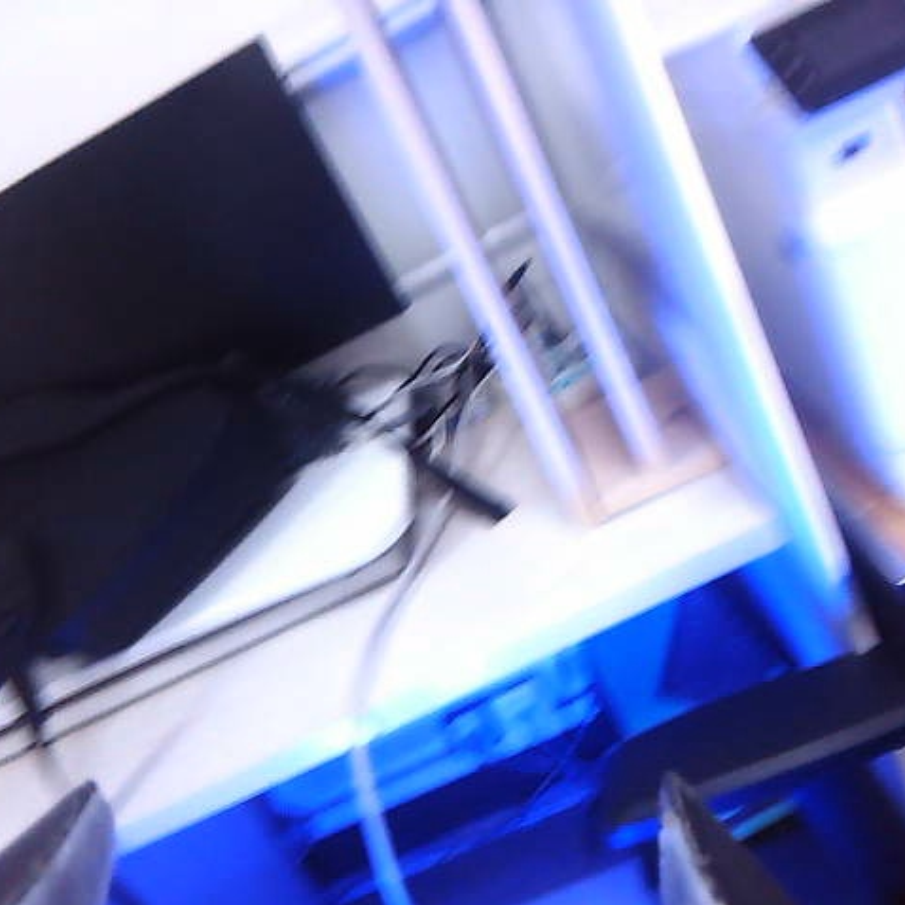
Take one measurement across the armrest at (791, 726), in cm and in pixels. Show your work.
True size ≈ 6.8 cm
Opposite edges: (774, 681), (809, 774)
Size in pixels = √((809 − 774)² + (774 − 681)²) = 99 px
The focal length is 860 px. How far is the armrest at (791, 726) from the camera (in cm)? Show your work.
Distance = focal length × true size ÷ size in pixels = 860 × 6.8 ÷ 99 = 59.1 cm
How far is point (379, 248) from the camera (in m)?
1.047
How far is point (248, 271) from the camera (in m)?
0.995
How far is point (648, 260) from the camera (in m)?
0.654
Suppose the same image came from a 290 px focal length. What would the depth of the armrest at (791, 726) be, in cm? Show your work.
Distance = focal length × true size ÷ size in pixels = 290 × 6.8 ÷ 99 = 19.9 cm
